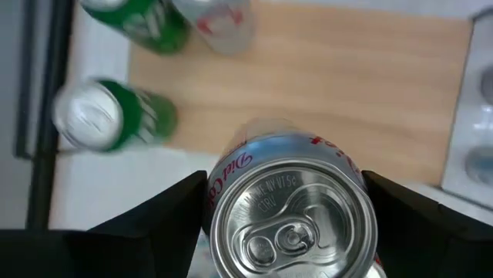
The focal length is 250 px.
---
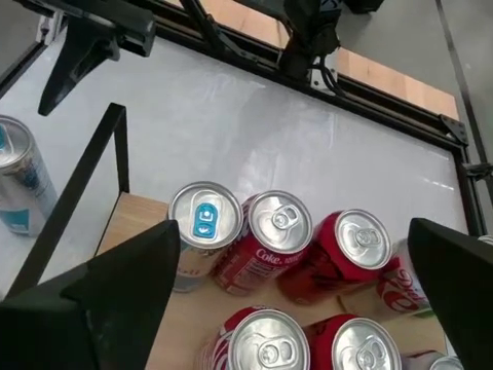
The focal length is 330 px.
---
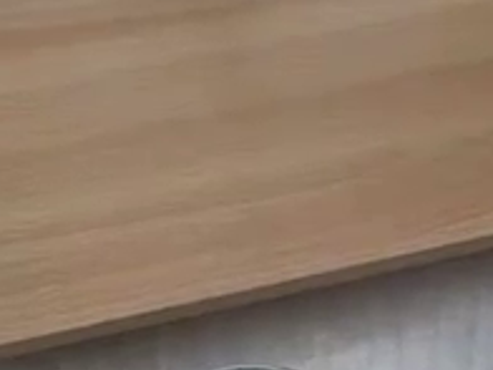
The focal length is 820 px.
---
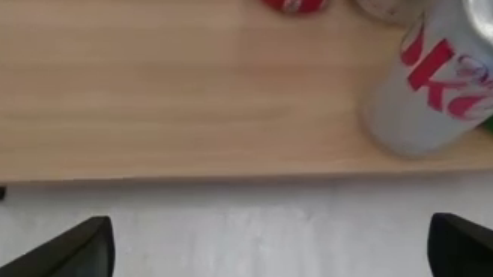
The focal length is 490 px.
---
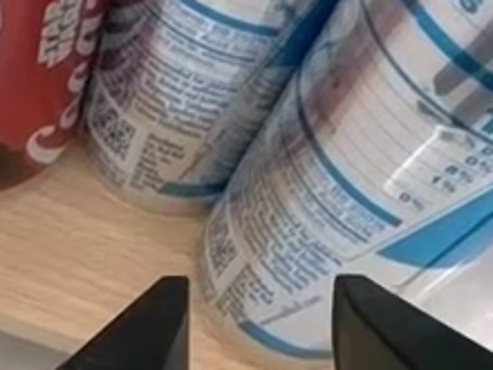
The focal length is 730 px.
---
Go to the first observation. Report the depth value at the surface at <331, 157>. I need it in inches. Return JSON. {"value_in": 3.3}
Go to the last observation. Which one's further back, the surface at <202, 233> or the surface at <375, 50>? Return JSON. {"value": "surface at <202, 233>"}
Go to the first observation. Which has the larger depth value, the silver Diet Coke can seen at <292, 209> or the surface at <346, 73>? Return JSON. {"value": "surface at <346, 73>"}
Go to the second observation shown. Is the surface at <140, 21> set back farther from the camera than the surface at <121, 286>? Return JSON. {"value": true}
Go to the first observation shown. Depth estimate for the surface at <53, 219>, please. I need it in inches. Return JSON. {"value_in": 15.4}
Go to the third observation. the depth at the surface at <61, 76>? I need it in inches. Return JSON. {"value_in": 13.6}
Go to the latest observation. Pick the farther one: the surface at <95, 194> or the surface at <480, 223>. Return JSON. {"value": "surface at <95, 194>"}
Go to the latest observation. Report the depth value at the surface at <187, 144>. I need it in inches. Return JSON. {"value_in": 6.7}
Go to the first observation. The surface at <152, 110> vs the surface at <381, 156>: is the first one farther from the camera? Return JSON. {"value": false}
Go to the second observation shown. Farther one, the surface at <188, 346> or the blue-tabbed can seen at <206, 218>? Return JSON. {"value": "surface at <188, 346>"}
